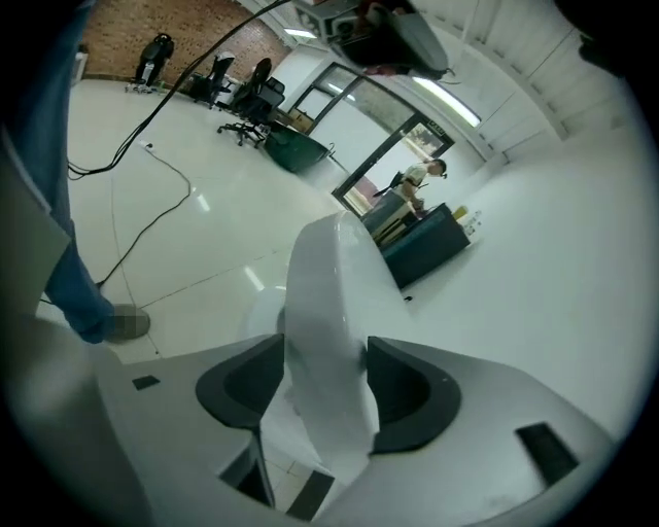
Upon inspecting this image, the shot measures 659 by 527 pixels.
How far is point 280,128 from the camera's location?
2.039 meters

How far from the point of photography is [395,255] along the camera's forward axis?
4.197 ft

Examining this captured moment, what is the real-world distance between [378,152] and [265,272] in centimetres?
325.5

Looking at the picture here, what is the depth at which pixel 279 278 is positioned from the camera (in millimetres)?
864

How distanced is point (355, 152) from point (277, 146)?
1656mm

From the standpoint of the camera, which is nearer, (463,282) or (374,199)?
(463,282)

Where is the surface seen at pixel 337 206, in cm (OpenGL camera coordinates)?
(24.7, 108.5, -298.4)

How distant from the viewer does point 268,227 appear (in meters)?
1.090

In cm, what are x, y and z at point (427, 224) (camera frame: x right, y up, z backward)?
(82.5, 28.8, -109.4)

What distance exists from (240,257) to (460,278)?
4.446 ft

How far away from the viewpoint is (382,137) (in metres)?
2.556

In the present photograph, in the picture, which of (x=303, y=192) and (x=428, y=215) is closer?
(x=428, y=215)

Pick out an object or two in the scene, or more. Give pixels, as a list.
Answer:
- lid [323,330]

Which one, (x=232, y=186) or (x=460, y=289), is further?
(x=232, y=186)

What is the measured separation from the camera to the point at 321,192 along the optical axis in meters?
2.836

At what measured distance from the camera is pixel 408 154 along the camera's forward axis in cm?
245.4

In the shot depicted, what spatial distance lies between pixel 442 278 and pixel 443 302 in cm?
27.3

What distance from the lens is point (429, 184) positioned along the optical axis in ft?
7.435
